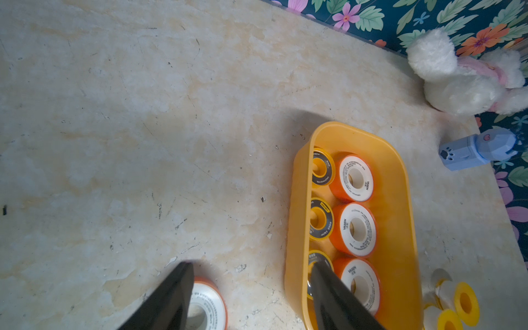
If the robot picked up the yellow spool at x=457, y=297, which horizontal direction would it need to carry it to reach the sealing tape at x=351, y=187?
[a] left
[b] right
Answer:
[a]
Going by the picture alone, is the yellow tub at x=393, y=259 up or down from the sealing tape at x=351, y=187? Select one.
[a] down
[b] up
Answer:
[a]
Assuming the camera doesn't move, which way should the yellow tub at x=393, y=259 be pushed sideways so it sits in the horizontal centre of the image?
[a] right
[b] left
Answer:
[b]
To drag the sealing tape at x=351, y=187 across to the yellow spool at x=457, y=297, does it go up or down in the image?
[a] down
[b] up
Answer:
[a]
